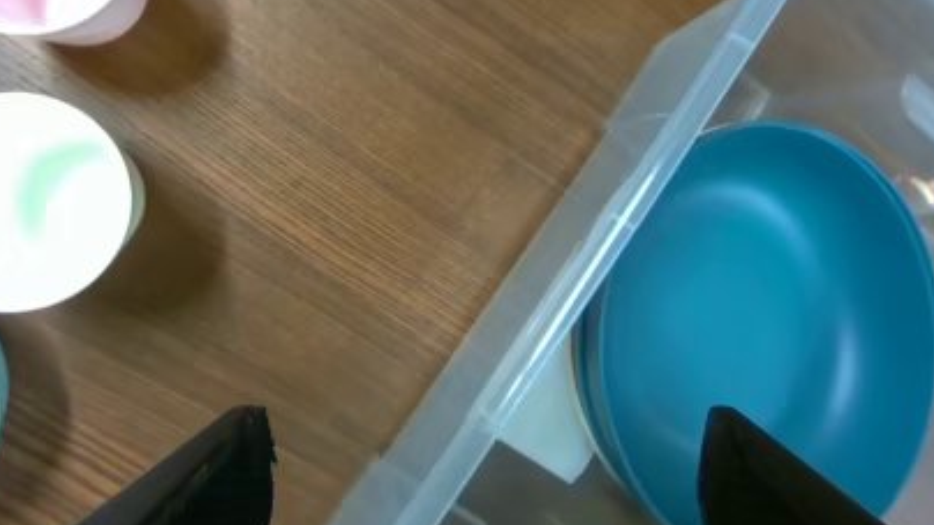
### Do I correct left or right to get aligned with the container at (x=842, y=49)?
For the container at (x=842, y=49), it's right.

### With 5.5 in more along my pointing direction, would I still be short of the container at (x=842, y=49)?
Yep

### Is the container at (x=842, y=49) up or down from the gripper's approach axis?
It's down.

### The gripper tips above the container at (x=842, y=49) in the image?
Nope.

